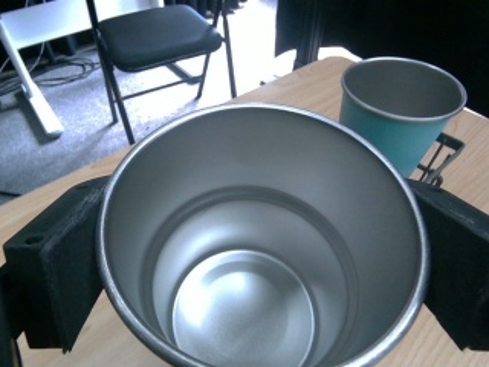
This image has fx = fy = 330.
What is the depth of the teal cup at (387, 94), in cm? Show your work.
Real size ≈ 8.5 cm
Endpoints: (351, 66), (438, 133)
Size in pixels = √((438 − 351)² + (133 − 66)²) = 110 px
Distance = focal length × real size / size in pixels = 330 × 8.5 / 110 = 25.5 cm
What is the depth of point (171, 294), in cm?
10.7
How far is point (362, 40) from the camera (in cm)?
118.8
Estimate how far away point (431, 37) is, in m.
0.992
